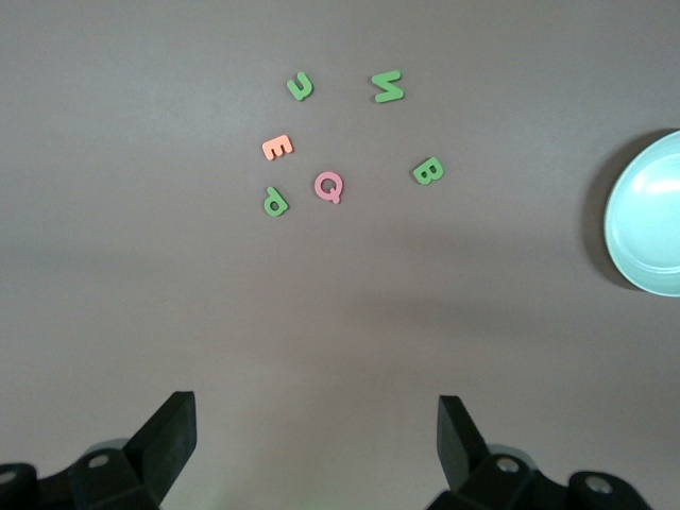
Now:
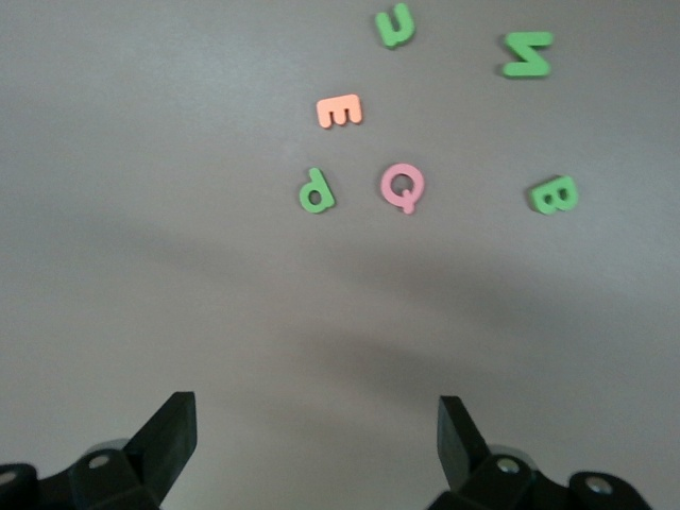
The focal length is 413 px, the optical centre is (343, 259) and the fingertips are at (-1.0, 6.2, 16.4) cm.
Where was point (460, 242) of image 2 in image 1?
[376, 214]
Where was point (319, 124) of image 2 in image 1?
[266, 158]
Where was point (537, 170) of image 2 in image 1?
[413, 157]
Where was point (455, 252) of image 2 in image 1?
[374, 221]
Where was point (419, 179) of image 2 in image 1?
[338, 179]
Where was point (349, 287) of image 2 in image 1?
[311, 260]
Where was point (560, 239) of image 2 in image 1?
[440, 198]
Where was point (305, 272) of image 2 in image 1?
[279, 256]
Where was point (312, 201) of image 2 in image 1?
[273, 208]
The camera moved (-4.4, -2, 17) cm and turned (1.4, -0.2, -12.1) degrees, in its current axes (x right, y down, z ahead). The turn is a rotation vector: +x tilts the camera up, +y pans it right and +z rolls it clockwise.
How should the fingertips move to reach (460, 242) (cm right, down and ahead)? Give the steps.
Same point in image 1: (376, 214)
Lens distortion: small
Corrected for the turn = (376, 214) rotated by (-1.4, 0.2, 12.1) degrees = (385, 232)
Parallax in x = 385 - 460 = -75 px
Pixels from centre = 385 - 343 = 42 px
Depth = (focal length * move right - pixels from centre * move ahead) / parallax = (413 * (-4.4) - 42 * 17) / (-75) = (-1817.2 - 714) / (-75) = -2531.2 / (-75) = 33.7 cm
Right of the camera = (x - centre x) * depth / focal length = (460 - 343) * 33.7 / 413 = 9.5 cm
Down from the camera = (y - centre y) * depth / focal length = (242 - 259) * 33.7 / 413 = -1.4 cm
Offset = (right, down, depth) - fingertips = (9.5, -1.4, 33.7) - (-1.0, 6.2, 16.4) = (10.5, -7.6, 17.3) cm
Between the fingers? no
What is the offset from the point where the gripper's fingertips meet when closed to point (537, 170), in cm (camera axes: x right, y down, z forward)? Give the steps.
Same point in image 1: (413, 157)
Lens distortion: small
Corrected for the turn = (413, 157) rotated by (-1.4, 0.2, 12.1) degrees = (433, 184)
Parallax in x = 433 - 537 = -104 px
Pixels from centre = 433 - 343 = 90 px
Depth = (focal length * move right - pixels from centre * move ahead) / parallax = (413 * (-4.4) - 90 * 17) / (-104) = (-1817.2 - 1530) / (-104) = -3347.2 / (-104) = 32.2 cm
Right of the camera = (x - centre x) * depth / focal length = (537 - 343) * 32.2 / 413 = 15.1 cm
Down from the camera = (y - centre y) * depth / focal length = (170 - 259) * 32.2 / 413 = -6.9 cm
Offset = (right, down, depth) - fingertips = (15.1, -6.9, 32.2) - (-1.0, 6.2, 16.4) = (16.1, -13.1, 15.8) cm
Between the fingers? no
